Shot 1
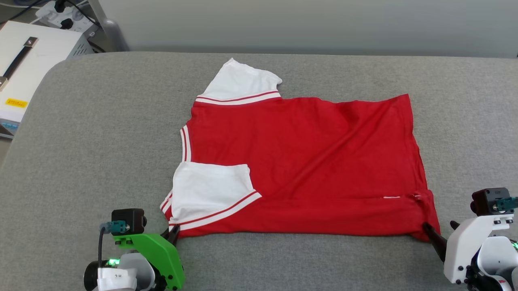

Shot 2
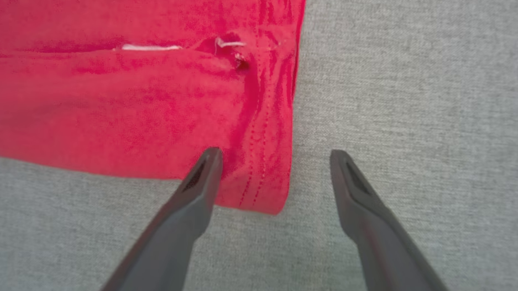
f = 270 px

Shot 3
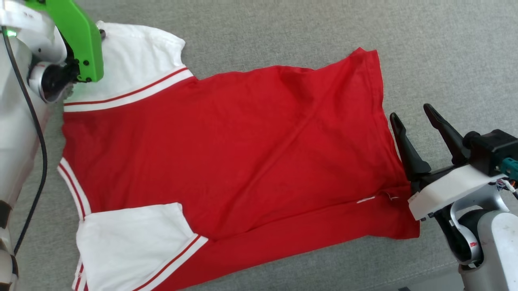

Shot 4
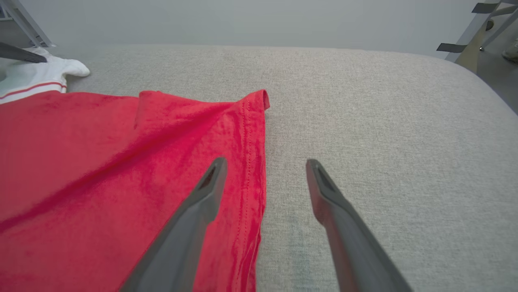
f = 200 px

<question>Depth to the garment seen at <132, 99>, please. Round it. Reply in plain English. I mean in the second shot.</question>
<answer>That's 5 inches.</answer>
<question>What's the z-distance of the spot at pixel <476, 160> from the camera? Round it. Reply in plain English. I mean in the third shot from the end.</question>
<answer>Estimated at 5 inches.</answer>
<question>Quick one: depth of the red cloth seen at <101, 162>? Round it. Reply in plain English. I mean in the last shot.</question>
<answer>Looks like 6 inches.</answer>
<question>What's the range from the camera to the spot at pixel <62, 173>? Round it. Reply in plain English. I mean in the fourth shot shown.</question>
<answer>Roughly 6 inches from the viewpoint.</answer>
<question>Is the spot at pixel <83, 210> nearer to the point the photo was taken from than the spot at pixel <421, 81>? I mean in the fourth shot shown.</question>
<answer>Yep.</answer>
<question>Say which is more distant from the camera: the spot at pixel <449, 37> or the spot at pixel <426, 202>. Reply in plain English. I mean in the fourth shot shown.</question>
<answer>It's the spot at pixel <449, 37>.</answer>
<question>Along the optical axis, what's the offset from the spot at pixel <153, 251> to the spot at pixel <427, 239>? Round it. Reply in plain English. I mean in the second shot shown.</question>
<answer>About 2 inches further away.</answer>
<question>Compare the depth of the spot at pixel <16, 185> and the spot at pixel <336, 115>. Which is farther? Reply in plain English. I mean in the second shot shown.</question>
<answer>The spot at pixel <16, 185> is the more distant one.</answer>
